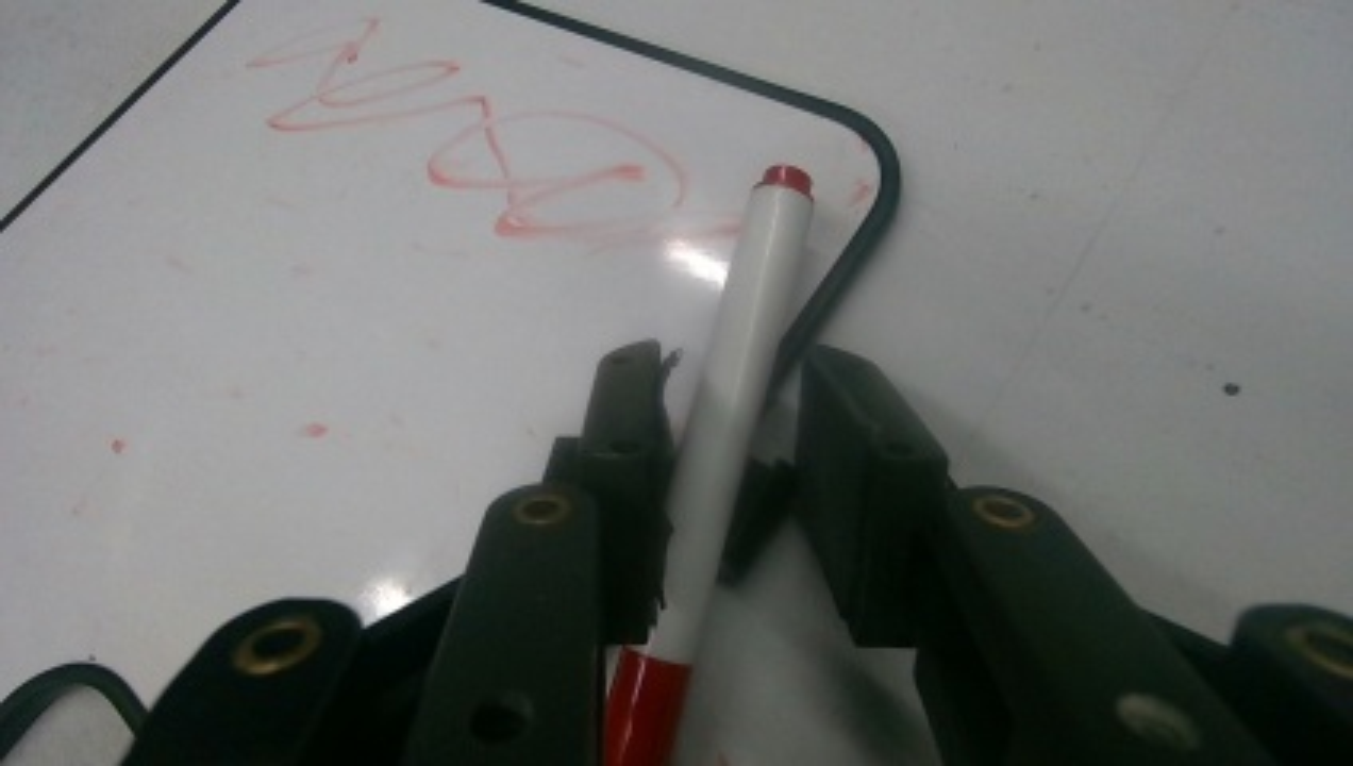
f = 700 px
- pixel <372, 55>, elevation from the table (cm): 0.0
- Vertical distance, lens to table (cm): 10.9
